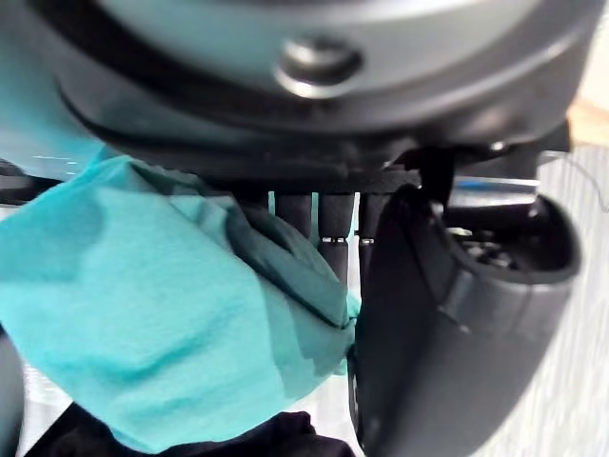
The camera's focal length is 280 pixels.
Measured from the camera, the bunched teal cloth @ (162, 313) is 7 cm away.
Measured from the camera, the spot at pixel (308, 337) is 8 cm away.
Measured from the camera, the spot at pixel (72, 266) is 7 cm away.
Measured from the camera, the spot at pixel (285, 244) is 9 cm away.
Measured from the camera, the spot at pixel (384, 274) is 6 cm away.
